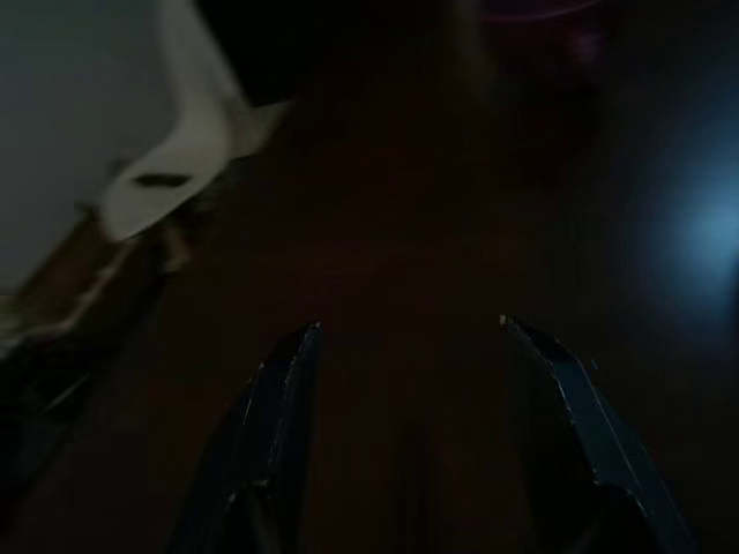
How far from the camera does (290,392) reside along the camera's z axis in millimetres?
82

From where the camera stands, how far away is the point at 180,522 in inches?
2.51

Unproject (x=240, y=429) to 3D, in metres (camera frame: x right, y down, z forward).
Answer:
(-0.020, 0.024, 0.072)

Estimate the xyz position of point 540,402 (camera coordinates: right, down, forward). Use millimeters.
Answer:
(30, 22, 83)

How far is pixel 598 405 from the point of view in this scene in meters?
0.08

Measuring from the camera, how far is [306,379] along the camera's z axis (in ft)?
0.29

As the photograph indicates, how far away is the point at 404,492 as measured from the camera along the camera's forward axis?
147 mm

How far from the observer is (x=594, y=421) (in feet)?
0.24

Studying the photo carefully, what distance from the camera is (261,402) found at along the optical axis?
7.9cm

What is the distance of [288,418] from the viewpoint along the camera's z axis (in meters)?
0.08

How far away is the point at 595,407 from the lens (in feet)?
0.25

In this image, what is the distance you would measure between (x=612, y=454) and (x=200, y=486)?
59 millimetres

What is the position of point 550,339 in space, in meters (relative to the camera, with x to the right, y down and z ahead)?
(0.034, 0.012, 0.089)
